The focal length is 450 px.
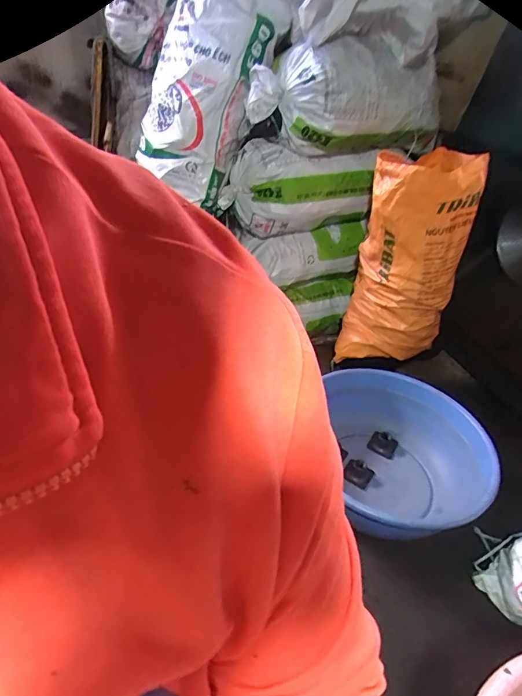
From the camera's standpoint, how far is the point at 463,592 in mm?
1309

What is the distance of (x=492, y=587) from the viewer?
1.267 m

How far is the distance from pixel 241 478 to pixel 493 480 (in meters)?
1.497

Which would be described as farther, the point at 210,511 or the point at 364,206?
the point at 364,206

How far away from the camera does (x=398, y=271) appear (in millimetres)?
1534

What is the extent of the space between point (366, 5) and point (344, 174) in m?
0.526

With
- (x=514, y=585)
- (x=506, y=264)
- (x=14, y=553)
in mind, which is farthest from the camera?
(x=506, y=264)

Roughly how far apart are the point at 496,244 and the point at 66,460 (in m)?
2.474

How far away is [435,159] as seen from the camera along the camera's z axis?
1838 mm

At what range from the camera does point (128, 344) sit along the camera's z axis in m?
0.149

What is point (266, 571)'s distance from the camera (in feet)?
0.571

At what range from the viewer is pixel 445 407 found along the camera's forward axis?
1.576 m

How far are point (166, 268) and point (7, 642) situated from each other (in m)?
0.127

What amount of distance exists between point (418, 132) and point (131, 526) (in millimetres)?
2071

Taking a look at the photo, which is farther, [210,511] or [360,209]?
[360,209]

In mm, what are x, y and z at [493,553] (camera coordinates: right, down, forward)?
(689, 608, 1323)

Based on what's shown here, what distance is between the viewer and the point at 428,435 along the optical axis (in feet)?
5.122

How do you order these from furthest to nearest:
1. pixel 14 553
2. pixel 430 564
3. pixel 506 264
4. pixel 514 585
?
pixel 506 264 → pixel 430 564 → pixel 514 585 → pixel 14 553

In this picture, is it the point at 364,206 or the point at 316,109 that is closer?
the point at 316,109

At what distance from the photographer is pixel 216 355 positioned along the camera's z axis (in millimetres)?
156

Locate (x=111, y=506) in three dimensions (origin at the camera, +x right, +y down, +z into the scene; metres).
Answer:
(-0.049, 0.052, 0.145)

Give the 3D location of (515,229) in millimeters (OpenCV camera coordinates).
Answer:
(1169, -543, 2051)
